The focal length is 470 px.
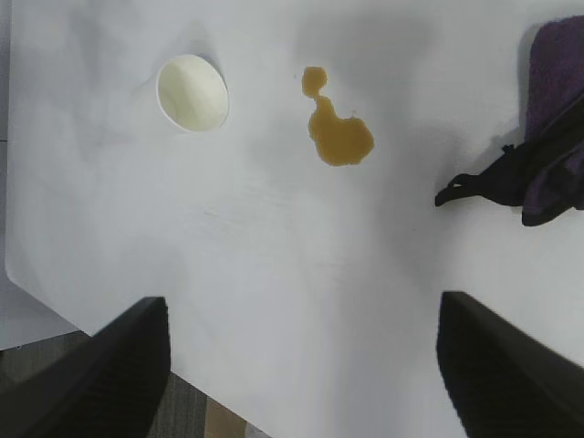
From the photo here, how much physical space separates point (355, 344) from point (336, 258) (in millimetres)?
67

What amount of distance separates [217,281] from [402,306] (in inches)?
7.37

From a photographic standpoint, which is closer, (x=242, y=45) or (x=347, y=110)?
(x=347, y=110)

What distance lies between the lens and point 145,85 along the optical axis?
1.504 ft

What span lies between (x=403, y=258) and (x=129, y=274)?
0.33 metres

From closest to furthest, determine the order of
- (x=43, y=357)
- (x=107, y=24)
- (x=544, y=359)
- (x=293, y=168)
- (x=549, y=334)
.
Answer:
(x=544, y=359)
(x=549, y=334)
(x=293, y=168)
(x=107, y=24)
(x=43, y=357)

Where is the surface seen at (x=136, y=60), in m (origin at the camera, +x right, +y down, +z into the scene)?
(-0.172, -0.160, 0.511)

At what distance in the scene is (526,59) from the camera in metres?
0.29

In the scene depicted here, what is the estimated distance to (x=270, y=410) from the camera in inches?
16.23

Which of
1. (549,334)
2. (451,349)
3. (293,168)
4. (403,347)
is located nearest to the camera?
(451,349)

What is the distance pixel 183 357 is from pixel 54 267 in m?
0.26

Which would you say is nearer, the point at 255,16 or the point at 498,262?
the point at 498,262

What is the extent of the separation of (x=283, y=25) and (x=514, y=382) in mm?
364

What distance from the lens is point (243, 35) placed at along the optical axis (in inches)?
16.54

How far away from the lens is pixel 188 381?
1.562 ft

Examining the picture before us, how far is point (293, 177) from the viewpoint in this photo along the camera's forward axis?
15.39 inches

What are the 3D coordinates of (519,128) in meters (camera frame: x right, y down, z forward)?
(0.138, -0.049, 0.290)

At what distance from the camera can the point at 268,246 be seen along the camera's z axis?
0.41m

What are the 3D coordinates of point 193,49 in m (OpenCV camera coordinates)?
(-0.098, -0.155, 0.458)

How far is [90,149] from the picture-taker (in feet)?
1.86

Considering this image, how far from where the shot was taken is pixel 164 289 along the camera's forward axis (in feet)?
1.62

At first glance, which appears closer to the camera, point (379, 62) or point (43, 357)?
point (379, 62)

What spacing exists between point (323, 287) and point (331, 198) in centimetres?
7.3
